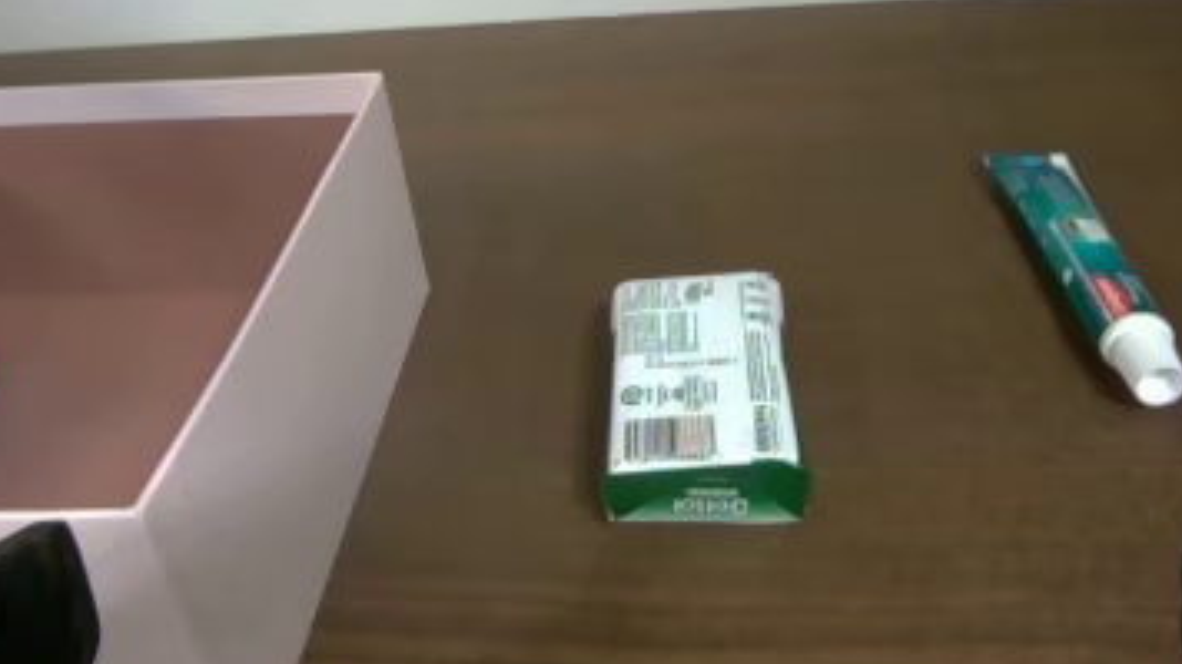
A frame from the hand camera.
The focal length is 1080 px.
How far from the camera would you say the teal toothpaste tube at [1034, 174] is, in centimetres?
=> about 42.0 cm
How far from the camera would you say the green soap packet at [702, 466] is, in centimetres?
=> about 29.1 cm
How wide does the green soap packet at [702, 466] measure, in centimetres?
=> about 5.1 cm
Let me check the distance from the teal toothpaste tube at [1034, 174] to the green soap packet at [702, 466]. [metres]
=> about 0.207 m
